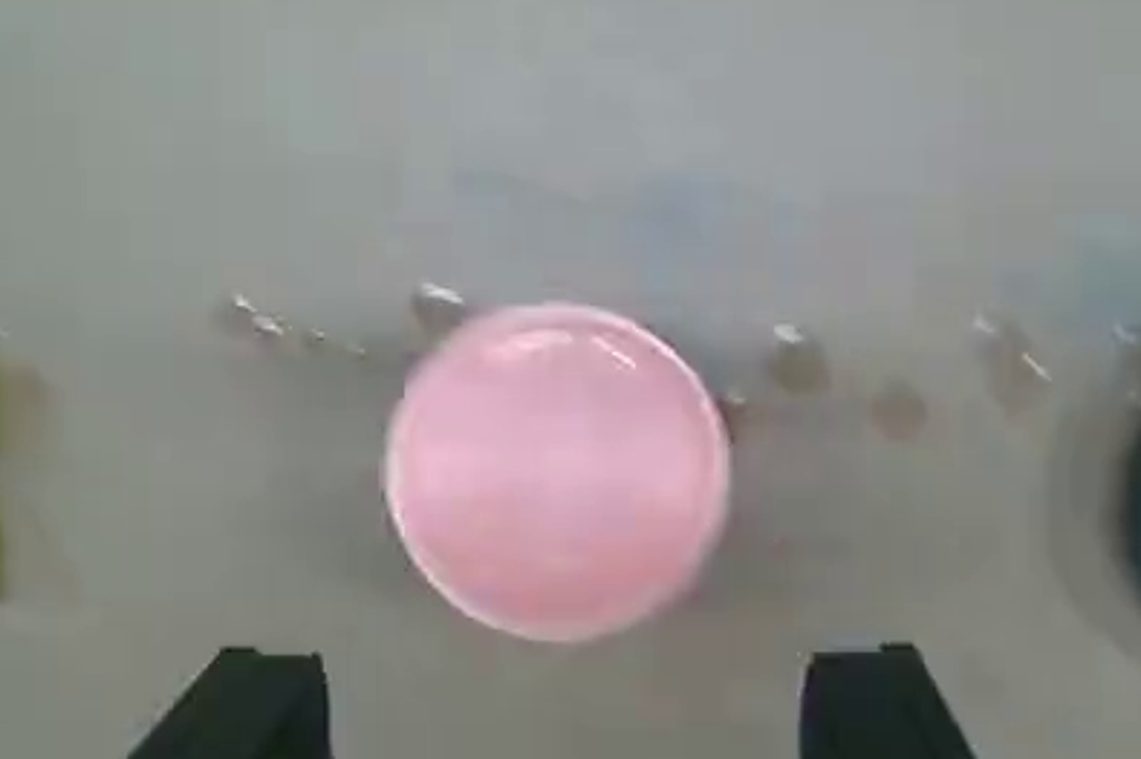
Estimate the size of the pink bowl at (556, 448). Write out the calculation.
True size ~ 13.9 cm
Edge pixels: (389, 451), (727, 493)
Size in the image = sqrt((727 - 389)**2 + (493 - 451)**2) = 341 px
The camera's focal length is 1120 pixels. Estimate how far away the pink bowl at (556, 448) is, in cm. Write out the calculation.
Depth = focal length * true size / size in the image = 1120 * 13.9 / 341 = 45.7 cm
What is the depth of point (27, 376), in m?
0.487
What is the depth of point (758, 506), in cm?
50.8
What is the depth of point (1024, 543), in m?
0.517
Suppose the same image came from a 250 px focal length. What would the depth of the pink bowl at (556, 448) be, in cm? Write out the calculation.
Depth = focal length * true size / size in the image = 250 * 13.9 / 341 = 10.2 cm
